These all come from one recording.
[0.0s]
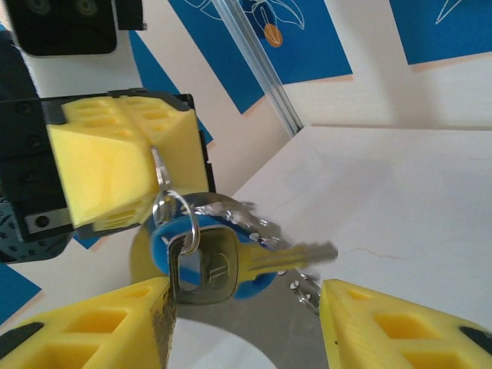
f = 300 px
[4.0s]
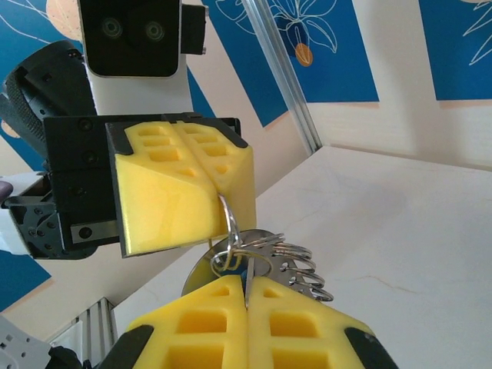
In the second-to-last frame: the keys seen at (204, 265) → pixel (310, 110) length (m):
0.810
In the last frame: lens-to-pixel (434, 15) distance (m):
0.466
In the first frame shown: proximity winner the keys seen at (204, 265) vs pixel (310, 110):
keys seen at (204, 265)
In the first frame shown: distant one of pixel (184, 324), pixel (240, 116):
pixel (240, 116)
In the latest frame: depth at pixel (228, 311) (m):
0.070
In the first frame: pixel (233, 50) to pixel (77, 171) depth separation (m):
0.706
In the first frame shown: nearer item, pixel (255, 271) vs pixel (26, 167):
pixel (255, 271)
